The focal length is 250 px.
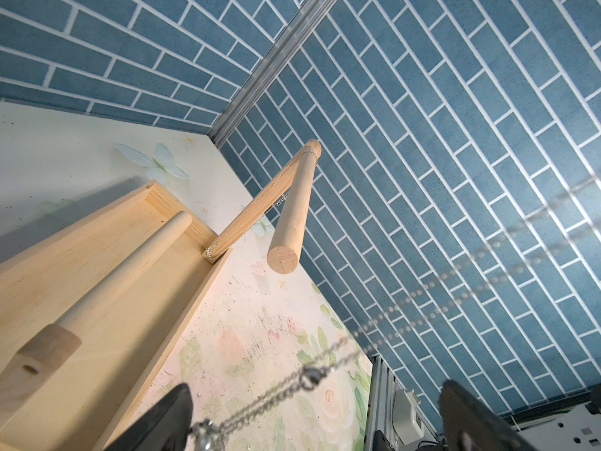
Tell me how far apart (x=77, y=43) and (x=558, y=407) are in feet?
3.643

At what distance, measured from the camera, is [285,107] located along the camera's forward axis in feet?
2.152

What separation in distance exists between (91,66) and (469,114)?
0.658 meters

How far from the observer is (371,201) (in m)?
0.623

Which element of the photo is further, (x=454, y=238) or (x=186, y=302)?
(x=454, y=238)

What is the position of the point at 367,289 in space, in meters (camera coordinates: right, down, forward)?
(0.185, 0.167, 0.673)

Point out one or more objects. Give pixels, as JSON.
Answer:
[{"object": "necklace", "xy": [311, 377]}, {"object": "fine chain", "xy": [280, 202]}]

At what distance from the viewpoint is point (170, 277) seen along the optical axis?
0.361m

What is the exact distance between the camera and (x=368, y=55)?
56.5cm

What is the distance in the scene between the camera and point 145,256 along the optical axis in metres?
0.188

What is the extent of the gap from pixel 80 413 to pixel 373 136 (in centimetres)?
62.3

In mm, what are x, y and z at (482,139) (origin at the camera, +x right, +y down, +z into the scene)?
(380, -167, 513)

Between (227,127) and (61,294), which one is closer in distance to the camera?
(61,294)

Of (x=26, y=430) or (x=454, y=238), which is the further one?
(x=454, y=238)

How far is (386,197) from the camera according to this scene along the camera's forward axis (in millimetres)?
608

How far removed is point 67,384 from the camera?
8.94 inches

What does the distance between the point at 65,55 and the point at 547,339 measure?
100.5 centimetres

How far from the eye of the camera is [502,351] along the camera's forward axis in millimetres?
576
